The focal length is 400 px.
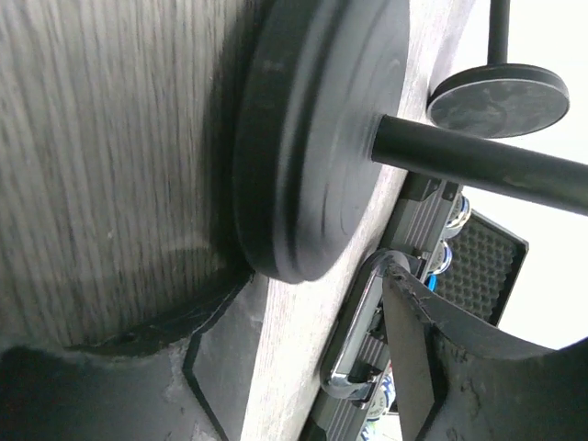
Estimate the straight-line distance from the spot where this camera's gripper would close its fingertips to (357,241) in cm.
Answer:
15.1

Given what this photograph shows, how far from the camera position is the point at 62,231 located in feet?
0.25

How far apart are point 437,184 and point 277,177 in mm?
311

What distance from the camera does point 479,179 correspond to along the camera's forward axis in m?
0.12

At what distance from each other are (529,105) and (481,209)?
38.4 cm

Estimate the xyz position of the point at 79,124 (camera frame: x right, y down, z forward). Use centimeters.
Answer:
(-3.6, -1.6, 7.1)

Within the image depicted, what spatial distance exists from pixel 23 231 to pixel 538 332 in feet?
2.74

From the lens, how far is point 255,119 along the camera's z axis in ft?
0.30

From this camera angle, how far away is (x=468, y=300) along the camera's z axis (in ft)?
2.03

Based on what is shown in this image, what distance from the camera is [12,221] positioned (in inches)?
2.66

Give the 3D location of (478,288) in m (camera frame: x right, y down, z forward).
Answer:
(0.299, 0.110, 0.620)

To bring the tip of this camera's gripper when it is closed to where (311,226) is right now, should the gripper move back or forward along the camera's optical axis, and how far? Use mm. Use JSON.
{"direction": "back", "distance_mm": 38}

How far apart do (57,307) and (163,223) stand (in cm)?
2.9

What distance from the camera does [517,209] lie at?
0.64 m

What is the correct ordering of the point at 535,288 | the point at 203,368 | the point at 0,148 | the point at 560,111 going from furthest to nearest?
the point at 535,288 > the point at 560,111 > the point at 203,368 > the point at 0,148

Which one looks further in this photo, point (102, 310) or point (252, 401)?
point (252, 401)

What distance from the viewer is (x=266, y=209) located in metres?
0.10

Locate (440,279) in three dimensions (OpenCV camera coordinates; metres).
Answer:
(0.225, 0.091, 0.591)

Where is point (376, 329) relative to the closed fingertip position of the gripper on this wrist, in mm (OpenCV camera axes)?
(67, 84, 214)

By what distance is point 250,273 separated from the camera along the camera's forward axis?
0.14 meters

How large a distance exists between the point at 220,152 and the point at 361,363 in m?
0.31

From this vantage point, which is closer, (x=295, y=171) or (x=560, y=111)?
(x=295, y=171)

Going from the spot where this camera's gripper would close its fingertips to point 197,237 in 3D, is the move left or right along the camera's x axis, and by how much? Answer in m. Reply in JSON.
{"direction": "left", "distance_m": 0.037}

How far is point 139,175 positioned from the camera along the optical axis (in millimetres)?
87

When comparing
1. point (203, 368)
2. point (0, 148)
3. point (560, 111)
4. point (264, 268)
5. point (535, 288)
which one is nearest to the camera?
point (0, 148)

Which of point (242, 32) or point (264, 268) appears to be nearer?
point (242, 32)

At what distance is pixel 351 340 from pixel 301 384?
0.05 meters
